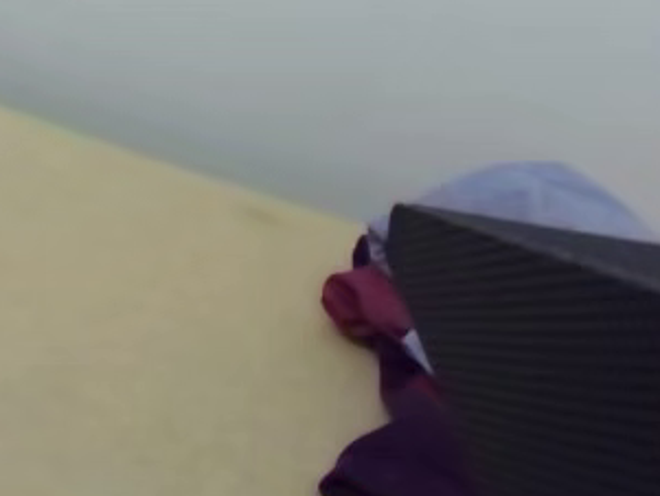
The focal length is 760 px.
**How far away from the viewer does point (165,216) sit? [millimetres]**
493 mm

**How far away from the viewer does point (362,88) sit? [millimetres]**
610 mm

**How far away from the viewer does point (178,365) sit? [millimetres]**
353 mm

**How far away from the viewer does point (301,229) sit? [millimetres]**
544 mm

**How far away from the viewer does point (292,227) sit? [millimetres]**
543 mm

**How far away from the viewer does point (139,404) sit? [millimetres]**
316 mm

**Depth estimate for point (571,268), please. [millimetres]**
76 mm

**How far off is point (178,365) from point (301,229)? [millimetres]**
209 mm

